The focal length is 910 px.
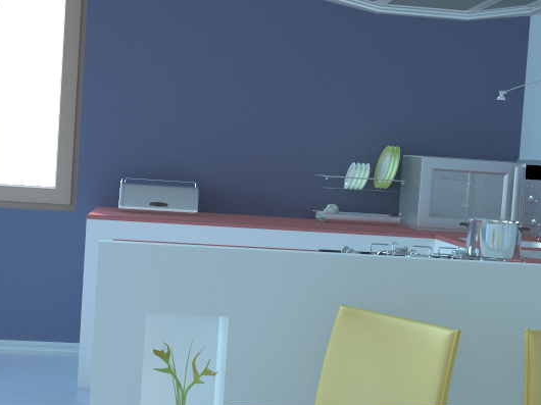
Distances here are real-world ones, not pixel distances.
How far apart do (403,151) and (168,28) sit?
1.34m

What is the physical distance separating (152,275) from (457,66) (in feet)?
9.11

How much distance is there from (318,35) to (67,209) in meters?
1.53

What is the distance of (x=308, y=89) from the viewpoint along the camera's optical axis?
4562 mm

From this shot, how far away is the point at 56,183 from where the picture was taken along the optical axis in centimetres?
449

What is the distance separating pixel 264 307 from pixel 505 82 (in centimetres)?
276

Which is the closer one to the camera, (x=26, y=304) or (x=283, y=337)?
(x=283, y=337)

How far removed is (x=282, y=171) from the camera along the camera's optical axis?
4.57 m

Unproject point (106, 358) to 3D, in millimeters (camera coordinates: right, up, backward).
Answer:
(-422, -402, -2328)

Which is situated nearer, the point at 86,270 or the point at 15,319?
the point at 86,270

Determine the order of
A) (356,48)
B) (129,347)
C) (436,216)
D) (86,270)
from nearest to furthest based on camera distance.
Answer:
(129,347) < (86,270) < (436,216) < (356,48)

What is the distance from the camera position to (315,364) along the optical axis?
2.39 meters

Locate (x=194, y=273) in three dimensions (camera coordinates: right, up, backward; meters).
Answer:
(-0.20, -0.19, -2.34)

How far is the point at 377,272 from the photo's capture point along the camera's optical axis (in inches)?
94.3

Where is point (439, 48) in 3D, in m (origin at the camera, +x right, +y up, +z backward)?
(0.86, 0.79, -4.63)

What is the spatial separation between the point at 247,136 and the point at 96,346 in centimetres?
235

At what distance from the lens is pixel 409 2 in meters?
2.88

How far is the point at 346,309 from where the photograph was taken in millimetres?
2165

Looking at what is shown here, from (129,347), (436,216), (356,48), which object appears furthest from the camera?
(356,48)

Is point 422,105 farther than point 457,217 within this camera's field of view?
Yes

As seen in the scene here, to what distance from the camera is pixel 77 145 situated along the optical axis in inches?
178

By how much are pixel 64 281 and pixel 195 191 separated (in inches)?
32.7

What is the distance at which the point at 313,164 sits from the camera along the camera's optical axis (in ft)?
15.0
